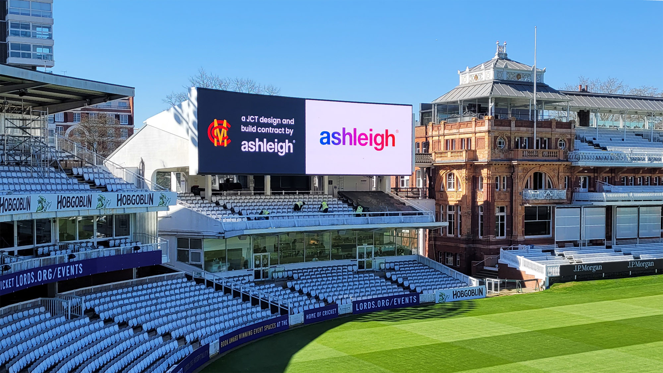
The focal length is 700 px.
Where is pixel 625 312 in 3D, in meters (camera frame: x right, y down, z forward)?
(15.79, 6.75, 37.53)

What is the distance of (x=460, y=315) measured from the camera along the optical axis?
36812 millimetres

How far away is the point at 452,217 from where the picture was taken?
2019 inches

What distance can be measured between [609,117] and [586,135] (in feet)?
18.6

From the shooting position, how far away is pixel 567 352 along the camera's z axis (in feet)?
95.0

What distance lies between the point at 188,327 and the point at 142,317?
7.05ft

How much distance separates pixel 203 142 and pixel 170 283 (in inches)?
327

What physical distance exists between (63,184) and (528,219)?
3305 cm

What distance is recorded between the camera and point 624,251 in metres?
52.0

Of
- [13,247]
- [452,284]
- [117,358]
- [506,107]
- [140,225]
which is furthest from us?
[506,107]

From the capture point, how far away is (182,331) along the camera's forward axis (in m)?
28.4

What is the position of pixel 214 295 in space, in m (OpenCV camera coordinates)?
(-5.81, 5.39, 34.59)

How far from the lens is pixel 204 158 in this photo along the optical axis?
1526 inches

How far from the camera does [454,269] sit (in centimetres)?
5103

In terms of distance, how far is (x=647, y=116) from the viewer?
200ft

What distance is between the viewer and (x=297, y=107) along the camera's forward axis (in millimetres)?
42531

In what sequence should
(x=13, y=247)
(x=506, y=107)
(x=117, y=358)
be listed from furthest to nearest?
(x=506, y=107), (x=13, y=247), (x=117, y=358)

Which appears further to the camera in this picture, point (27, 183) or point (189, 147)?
point (189, 147)

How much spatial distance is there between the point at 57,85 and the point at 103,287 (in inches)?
366

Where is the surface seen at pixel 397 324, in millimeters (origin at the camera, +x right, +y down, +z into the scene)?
(3290, 6825, 34562)

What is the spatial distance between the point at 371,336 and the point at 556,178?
25823 millimetres

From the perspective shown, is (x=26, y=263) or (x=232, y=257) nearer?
(x=26, y=263)

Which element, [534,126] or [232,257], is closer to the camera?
[232,257]
